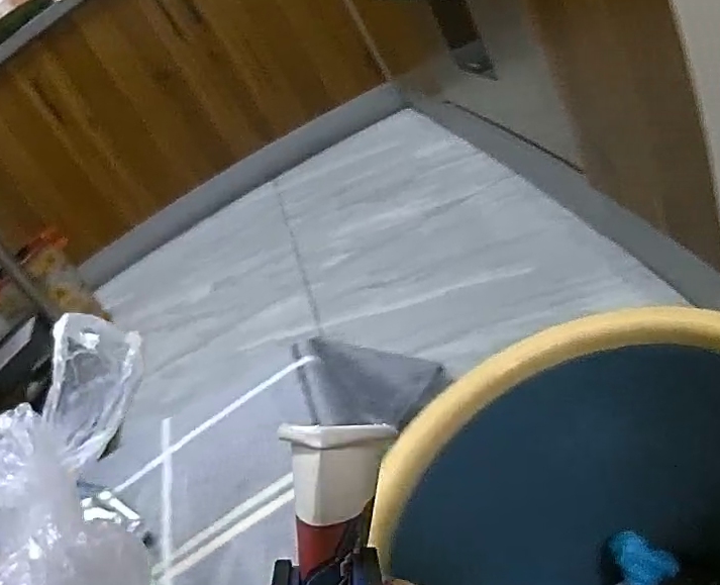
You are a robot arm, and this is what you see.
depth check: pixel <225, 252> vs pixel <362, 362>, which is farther pixel <225, 252>
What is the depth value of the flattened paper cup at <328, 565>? ~4.1 inches
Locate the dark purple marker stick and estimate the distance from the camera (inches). not visible
